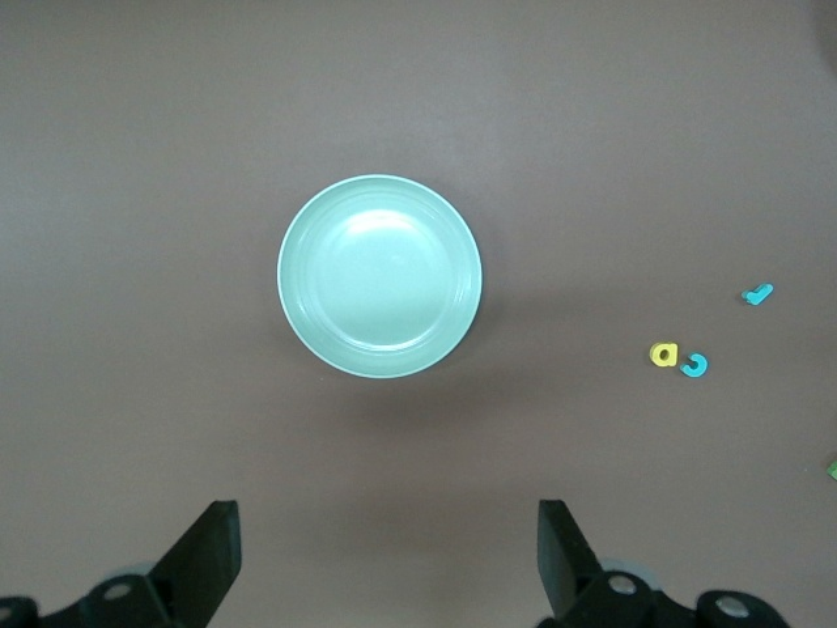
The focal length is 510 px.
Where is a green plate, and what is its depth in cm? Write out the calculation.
Pixel: (379, 274)
Opposite edges: (277, 276), (480, 276)
Size in pixels = 480 - 277 = 203 px
Actual size: about 19.7 cm
Depth = focal length * actual size / size in pixels = 510 * 19.7 / 203 = 49.5 cm
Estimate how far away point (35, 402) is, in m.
0.549
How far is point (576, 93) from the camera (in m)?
0.477
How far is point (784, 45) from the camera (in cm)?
46.4
